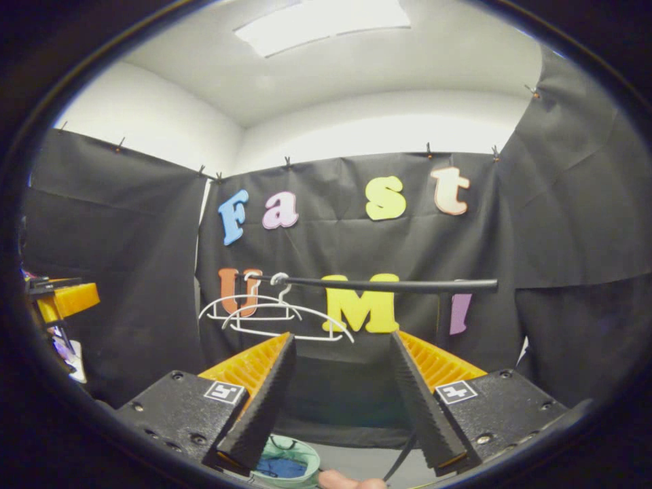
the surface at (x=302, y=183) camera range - 45 in
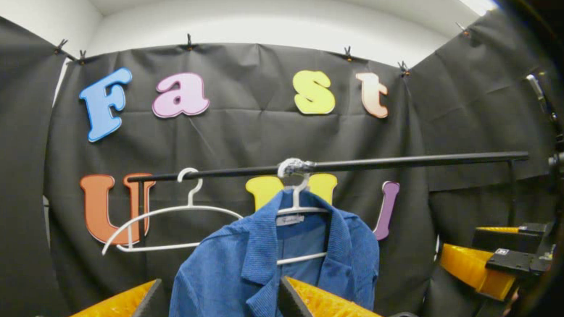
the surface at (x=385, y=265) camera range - 30 in
